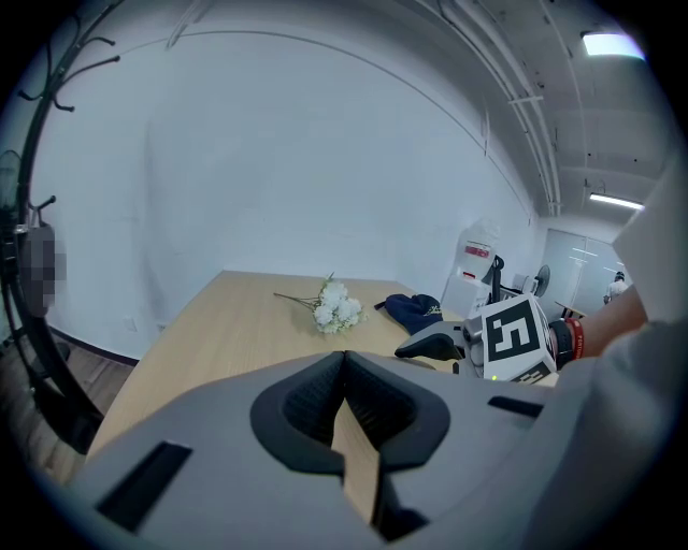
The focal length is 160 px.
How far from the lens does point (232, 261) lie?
2.348 feet

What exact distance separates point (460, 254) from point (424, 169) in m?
0.844

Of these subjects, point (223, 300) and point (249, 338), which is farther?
point (223, 300)

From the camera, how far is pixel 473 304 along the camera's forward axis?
1.187m

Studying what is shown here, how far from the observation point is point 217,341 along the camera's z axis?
0.946 feet

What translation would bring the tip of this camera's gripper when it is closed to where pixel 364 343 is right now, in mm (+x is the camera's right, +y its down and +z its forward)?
(42, 125, 283)

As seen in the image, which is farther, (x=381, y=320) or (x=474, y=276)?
(x=474, y=276)

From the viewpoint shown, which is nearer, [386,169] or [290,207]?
[290,207]

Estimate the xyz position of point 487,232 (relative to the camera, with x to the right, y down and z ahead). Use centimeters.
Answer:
(125.8, -36.3, 114.7)

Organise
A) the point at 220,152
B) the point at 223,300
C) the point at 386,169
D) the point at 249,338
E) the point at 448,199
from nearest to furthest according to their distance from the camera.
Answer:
1. the point at 249,338
2. the point at 223,300
3. the point at 220,152
4. the point at 386,169
5. the point at 448,199

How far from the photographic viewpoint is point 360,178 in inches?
33.23

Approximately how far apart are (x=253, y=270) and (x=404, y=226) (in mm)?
963

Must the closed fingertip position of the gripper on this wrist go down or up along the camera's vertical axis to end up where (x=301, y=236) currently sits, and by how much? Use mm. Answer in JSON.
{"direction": "up", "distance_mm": 243}

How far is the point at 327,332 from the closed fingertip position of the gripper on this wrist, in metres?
0.284

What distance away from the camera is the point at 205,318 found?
1.132ft

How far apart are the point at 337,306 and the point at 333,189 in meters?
0.675

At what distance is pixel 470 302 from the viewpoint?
3.979ft

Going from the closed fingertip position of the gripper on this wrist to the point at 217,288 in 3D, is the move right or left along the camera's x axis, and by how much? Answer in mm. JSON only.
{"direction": "left", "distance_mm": 491}

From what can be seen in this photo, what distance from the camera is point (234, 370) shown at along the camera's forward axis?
23.6 cm

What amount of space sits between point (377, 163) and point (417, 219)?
1.548 ft

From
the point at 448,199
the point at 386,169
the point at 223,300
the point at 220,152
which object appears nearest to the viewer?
the point at 223,300

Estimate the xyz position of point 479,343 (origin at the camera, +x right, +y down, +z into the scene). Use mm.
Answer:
(158, 82, 150)

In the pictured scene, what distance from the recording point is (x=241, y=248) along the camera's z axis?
0.716m

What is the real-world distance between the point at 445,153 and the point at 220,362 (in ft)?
5.735

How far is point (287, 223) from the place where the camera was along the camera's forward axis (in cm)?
76.8

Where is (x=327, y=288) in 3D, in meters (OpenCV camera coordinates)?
(-0.045, 0.037, 0.400)

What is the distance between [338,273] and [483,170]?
75.86 inches
